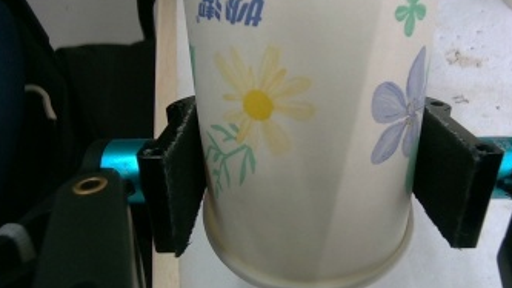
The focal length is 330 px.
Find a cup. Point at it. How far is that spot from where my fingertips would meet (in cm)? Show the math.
Where the fingertips would meet: pixel (304, 162), depth ≈ 11.2 cm
Cup: pixel (306, 99), depth ≈ 7.0 cm
Forward = object depth - fingertip depth = 7.0 - 11.2 = -4.2 cm
Right of the fingertips ≈ -0.3 cm
Down from the fingertips ≈ -1.6 cm
Straight-line distance = √(forward² + right² + down²) = √((-4.2)² + (-0.3)² + (-1.6)²) = 4.5 cm
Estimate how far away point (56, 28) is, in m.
1.03
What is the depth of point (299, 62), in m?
0.07
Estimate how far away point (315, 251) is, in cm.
8.4
